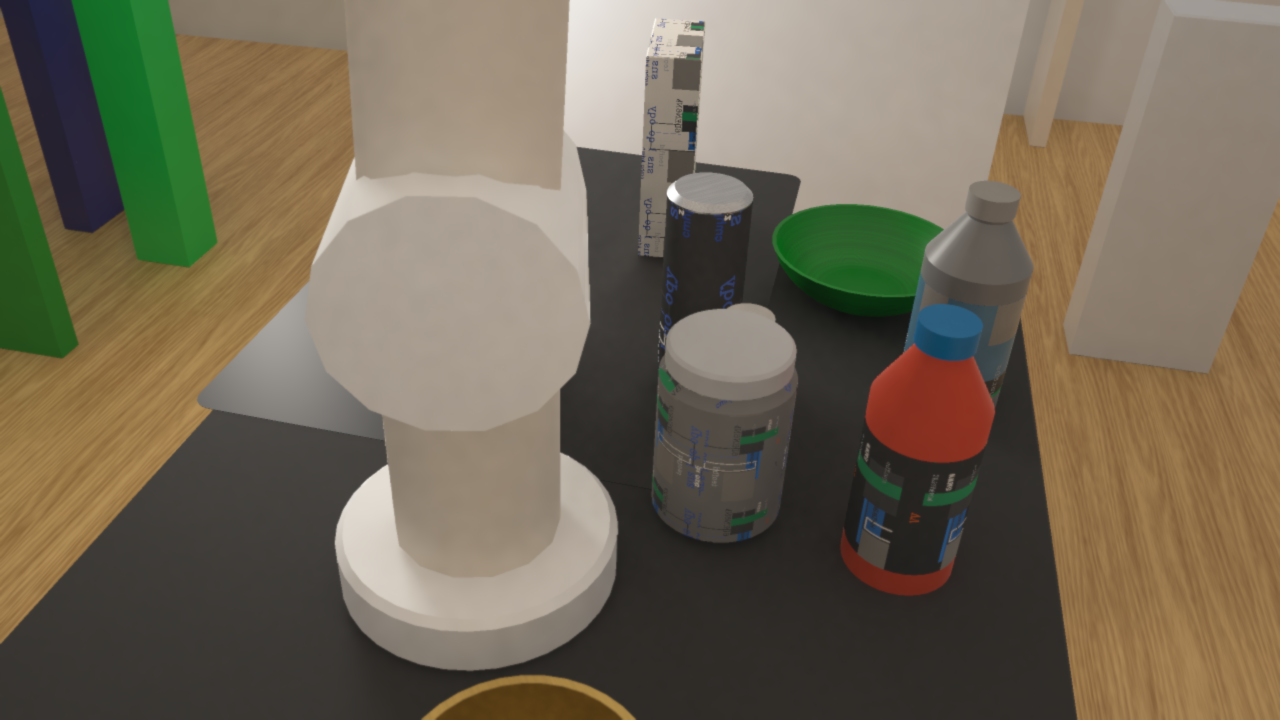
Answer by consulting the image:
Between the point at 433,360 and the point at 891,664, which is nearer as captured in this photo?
the point at 433,360

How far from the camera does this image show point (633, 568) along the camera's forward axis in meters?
0.587

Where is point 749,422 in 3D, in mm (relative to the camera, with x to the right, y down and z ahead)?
(55, 32, 552)

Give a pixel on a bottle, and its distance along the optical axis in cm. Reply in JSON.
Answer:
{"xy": [919, 457], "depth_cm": 52.7}

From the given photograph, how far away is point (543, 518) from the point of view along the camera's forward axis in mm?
535

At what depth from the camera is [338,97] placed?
3225mm

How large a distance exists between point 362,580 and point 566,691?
21.4 cm

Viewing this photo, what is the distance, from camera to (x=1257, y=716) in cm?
149.1

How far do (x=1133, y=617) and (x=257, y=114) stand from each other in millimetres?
2575

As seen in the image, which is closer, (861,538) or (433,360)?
(433,360)

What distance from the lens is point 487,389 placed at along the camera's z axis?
1.460 ft

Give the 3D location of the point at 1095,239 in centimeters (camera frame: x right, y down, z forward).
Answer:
(89.3, -23.6, 214.1)

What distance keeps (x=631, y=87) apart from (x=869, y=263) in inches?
18.34

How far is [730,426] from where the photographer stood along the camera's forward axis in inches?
21.73

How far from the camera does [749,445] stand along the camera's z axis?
0.561m

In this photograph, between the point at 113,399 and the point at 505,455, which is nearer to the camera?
the point at 505,455

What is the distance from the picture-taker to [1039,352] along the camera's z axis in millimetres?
2224

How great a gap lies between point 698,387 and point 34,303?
1.860 metres

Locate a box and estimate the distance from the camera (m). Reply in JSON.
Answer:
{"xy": [668, 121], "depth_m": 0.807}
